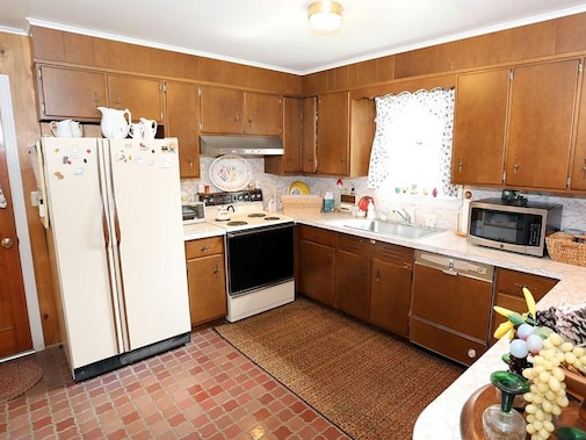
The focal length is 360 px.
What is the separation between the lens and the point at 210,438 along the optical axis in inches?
84.4

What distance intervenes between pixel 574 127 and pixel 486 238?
0.89m

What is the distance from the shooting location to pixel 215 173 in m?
3.90

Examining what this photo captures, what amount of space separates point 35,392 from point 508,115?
3.76 m

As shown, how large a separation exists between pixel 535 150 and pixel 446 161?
0.83 meters

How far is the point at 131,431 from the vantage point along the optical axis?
2227 mm

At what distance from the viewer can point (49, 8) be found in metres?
2.41

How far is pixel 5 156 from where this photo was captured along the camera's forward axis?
2876 mm

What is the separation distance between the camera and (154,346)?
301cm

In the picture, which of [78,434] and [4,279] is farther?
[4,279]

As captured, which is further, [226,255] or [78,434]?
[226,255]

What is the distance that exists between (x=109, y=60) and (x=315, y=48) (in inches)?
64.5

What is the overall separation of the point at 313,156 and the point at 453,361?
7.92 feet

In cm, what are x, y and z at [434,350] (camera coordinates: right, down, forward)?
(110, 100, 274)

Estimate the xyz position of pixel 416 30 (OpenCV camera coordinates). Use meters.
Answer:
(0.91, -1.39, 2.59)

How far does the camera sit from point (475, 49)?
255cm

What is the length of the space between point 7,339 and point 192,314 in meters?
1.38

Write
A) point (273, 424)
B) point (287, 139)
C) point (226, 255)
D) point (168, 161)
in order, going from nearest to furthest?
point (273, 424) → point (168, 161) → point (226, 255) → point (287, 139)

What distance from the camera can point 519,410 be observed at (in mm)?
925

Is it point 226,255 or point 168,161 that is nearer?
point 168,161

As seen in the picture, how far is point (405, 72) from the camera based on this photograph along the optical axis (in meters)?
3.00

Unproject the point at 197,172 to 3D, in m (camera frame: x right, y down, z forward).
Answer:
(-0.87, -0.44, 3.47)

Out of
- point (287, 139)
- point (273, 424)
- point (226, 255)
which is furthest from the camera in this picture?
point (287, 139)
